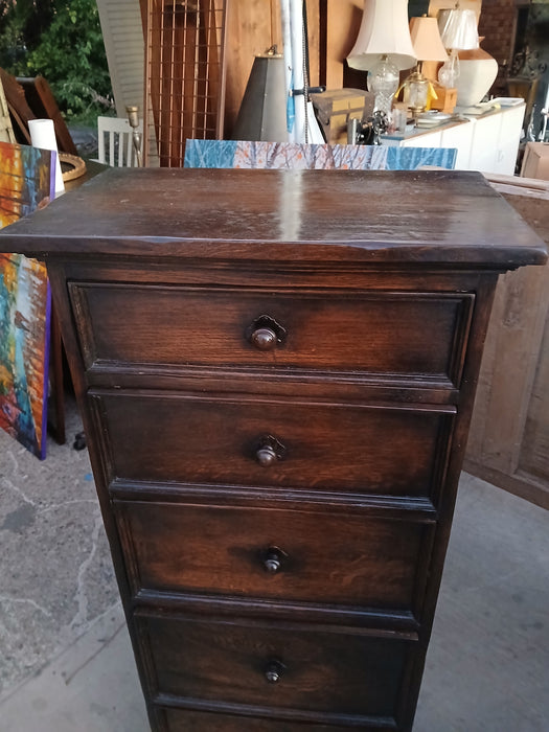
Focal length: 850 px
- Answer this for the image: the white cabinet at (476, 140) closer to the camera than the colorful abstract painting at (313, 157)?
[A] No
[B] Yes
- A
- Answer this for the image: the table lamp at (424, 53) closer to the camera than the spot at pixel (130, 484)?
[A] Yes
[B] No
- B
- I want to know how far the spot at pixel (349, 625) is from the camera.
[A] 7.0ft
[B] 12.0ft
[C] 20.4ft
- A
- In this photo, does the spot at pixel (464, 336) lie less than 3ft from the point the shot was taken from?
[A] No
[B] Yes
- A
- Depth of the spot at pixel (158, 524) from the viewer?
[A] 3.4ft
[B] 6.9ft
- B
